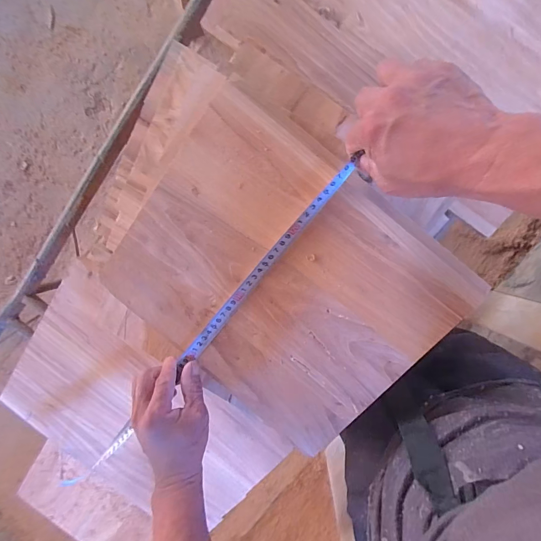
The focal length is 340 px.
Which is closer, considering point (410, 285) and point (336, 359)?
point (410, 285)

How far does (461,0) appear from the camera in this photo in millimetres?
402

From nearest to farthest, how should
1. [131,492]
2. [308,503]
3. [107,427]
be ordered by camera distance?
[107,427]
[131,492]
[308,503]

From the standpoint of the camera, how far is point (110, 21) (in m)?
1.141

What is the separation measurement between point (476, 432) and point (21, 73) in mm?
1570

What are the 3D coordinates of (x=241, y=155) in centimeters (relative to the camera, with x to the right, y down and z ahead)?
(-2.9, -12.0, 35.2)

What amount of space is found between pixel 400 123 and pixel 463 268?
0.581 ft

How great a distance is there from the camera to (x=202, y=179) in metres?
0.368

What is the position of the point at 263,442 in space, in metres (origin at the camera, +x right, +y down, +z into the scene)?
(-0.010, 0.240, 0.478)

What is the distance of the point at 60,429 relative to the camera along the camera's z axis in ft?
1.913

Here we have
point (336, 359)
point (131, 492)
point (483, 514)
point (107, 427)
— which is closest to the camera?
point (483, 514)

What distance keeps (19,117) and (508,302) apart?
1665 mm

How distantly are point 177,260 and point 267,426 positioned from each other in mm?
241

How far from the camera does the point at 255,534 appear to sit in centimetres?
130.9

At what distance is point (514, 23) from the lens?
1.307 ft

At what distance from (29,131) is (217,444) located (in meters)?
1.272

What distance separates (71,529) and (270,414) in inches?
28.09

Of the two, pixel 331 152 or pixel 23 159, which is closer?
pixel 331 152

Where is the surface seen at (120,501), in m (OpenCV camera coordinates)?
(-0.320, 0.492, 0.738)

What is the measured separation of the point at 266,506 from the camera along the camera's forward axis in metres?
1.283

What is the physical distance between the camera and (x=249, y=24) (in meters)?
0.453

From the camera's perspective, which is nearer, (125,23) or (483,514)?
(483,514)

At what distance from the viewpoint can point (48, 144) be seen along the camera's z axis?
47.63 inches
